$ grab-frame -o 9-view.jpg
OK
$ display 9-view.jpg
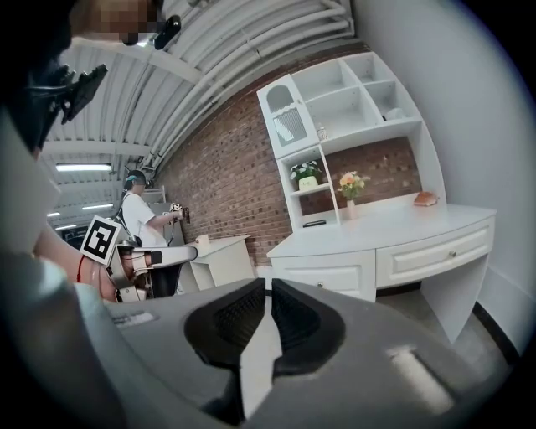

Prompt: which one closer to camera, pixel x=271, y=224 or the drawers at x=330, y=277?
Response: the drawers at x=330, y=277

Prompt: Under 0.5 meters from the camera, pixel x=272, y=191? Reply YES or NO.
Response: NO

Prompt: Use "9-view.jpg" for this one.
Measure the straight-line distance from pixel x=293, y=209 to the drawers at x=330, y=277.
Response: 0.498 meters

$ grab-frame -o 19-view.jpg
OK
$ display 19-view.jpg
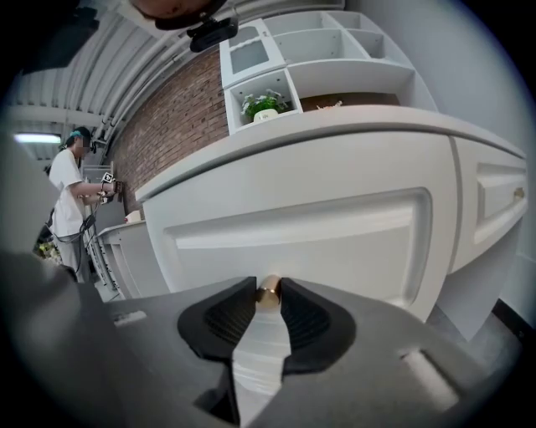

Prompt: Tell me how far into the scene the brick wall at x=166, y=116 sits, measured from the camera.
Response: 0.887 meters

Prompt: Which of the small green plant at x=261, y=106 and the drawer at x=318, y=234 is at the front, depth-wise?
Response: the drawer

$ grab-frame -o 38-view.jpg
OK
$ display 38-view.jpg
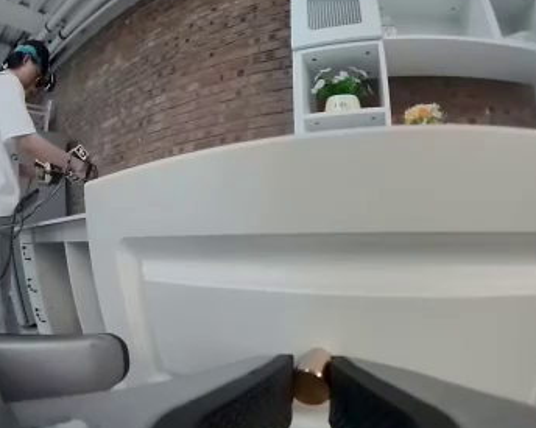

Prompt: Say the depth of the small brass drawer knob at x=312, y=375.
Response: 0.091 meters

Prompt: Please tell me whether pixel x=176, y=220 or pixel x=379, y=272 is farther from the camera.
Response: pixel x=176, y=220

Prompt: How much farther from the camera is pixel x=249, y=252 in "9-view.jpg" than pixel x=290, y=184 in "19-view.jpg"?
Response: 1.327 meters

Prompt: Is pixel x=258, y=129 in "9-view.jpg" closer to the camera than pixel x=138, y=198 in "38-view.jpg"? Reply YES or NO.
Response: NO

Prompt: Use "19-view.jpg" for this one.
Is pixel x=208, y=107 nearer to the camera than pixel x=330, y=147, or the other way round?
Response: pixel x=330, y=147

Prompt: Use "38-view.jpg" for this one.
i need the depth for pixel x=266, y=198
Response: 0.111 meters

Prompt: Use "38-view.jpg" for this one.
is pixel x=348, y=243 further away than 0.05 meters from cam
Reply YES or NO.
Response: YES

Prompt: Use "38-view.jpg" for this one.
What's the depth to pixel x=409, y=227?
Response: 0.090 meters

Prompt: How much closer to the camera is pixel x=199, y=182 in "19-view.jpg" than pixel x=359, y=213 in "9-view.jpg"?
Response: 0.702 meters

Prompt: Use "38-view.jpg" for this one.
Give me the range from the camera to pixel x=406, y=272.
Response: 0.092 meters

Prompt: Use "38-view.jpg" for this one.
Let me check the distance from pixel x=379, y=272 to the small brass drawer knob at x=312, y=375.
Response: 0.057 meters

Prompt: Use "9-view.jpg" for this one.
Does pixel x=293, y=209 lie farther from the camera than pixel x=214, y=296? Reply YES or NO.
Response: YES

